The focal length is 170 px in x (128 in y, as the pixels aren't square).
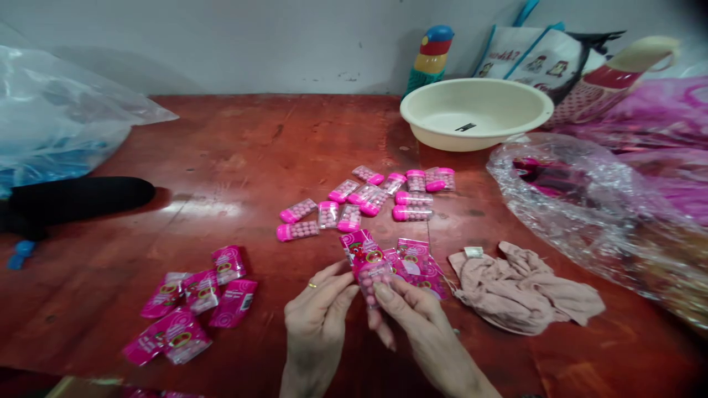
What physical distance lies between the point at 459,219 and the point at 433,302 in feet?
0.724

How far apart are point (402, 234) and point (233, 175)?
41.8 cm

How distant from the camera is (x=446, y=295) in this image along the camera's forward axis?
25.9 cm

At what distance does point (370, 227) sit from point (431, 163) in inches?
10.17

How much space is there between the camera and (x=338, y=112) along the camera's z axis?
55.5 centimetres

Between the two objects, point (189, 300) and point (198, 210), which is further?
point (198, 210)

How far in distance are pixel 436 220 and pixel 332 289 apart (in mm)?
247

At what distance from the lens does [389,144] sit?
1.510 ft

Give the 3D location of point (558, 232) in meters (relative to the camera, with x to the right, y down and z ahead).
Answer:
(0.353, 0.082, 0.305)

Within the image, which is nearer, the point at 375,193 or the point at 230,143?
the point at 375,193

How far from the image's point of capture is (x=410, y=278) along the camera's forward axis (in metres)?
0.273

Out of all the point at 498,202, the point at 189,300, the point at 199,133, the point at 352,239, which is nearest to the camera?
the point at 352,239

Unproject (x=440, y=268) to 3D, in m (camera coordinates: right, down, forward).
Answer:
(0.133, 0.152, 0.281)

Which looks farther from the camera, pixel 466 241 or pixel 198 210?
pixel 198 210

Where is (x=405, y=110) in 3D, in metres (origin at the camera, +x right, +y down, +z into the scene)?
(0.109, -0.264, 0.394)

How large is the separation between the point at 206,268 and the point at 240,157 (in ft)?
1.090

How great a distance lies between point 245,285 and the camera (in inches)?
10.13

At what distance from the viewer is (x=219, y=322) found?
234mm

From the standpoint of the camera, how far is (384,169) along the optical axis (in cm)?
40.5

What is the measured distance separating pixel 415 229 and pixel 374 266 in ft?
0.527

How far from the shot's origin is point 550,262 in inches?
11.30

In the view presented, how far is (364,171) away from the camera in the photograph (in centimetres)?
39.1

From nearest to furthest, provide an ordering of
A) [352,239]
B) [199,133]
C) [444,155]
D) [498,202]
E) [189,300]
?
[352,239]
[189,300]
[498,202]
[444,155]
[199,133]
